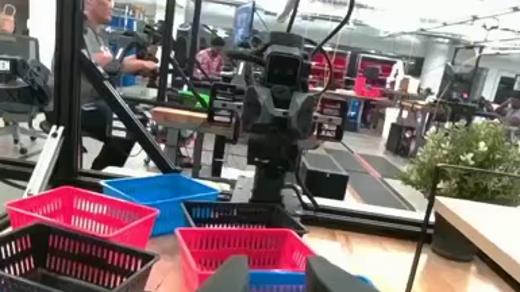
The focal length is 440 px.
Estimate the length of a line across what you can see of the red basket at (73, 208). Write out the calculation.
Physical span ≈ 16.9 cm
Edge pixels: (11, 202), (153, 225)
Apparent span = √((153 − 11)² + (225 − 202)²) = 144 px
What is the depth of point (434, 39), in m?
3.660
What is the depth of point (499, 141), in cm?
73.5
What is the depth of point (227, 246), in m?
0.539
